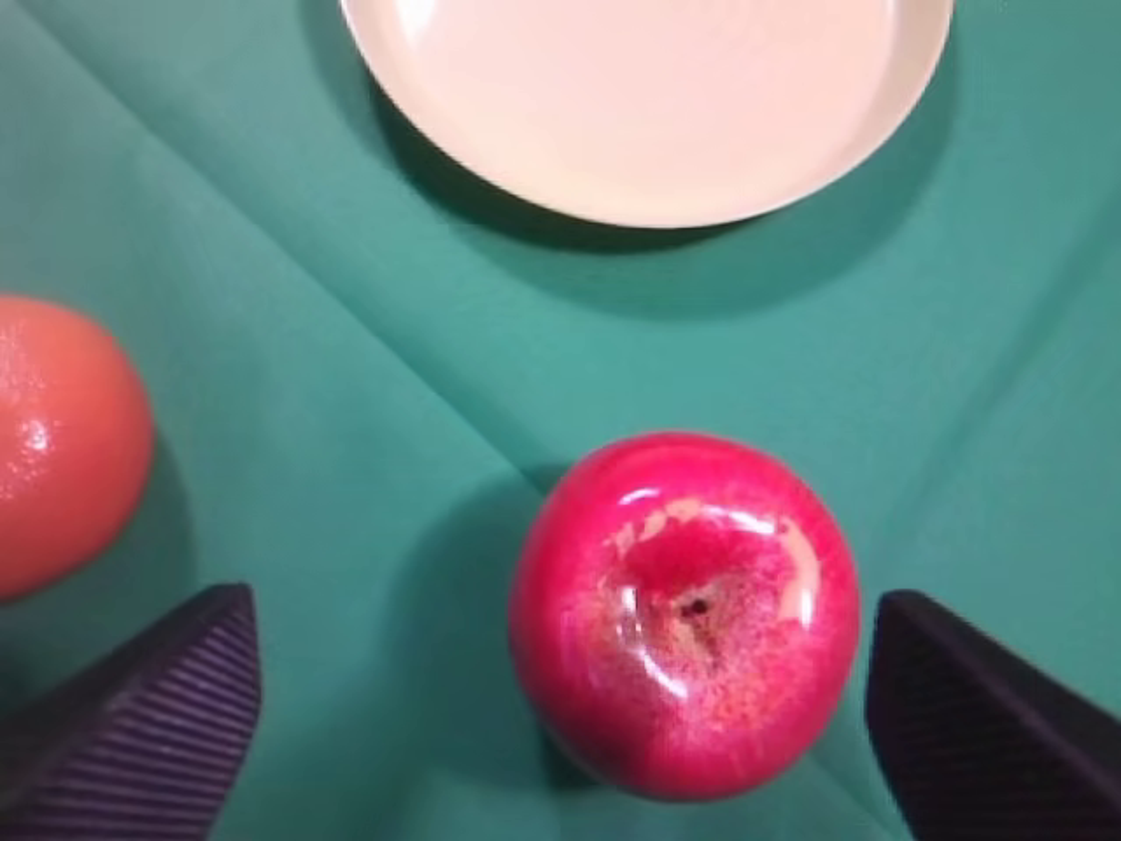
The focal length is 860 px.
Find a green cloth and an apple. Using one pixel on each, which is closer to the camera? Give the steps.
Green cloth: pixel (379, 349), depth ~ 24.5 cm
Apple: pixel (687, 596), depth ~ 17.1 cm
Compare the depths: 17.1 < 24.5
Answer: apple
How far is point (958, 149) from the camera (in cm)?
27.1
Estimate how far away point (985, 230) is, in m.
0.265
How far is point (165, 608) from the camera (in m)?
0.228
